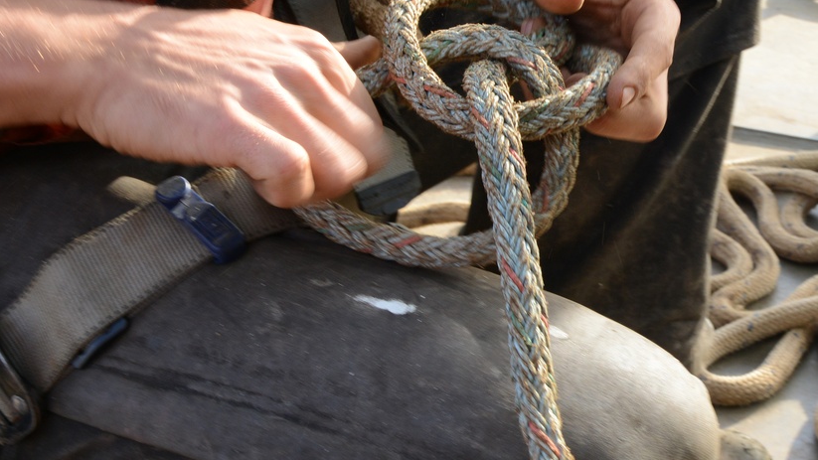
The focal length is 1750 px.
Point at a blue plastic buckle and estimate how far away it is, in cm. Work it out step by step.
Pixel: (202, 219)
Edge pixels: (165, 182), (240, 254)
Size in the image = √((240 - 165)² + (254 - 182)²) = 104 px
True size ≈ 5.9 cm
Depth = focal length · true size / size in the image = 1750 · 5.9 / 104 = 99.3 cm
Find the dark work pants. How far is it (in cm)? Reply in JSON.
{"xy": [402, 363], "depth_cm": 94.1}
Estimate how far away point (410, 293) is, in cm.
98.1
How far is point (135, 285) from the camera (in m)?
0.97
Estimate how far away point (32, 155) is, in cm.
104.0
